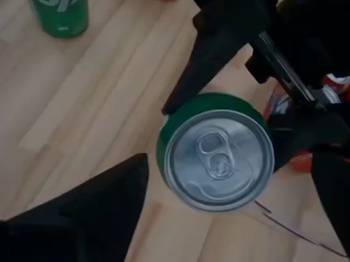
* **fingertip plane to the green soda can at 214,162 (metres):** 0.02
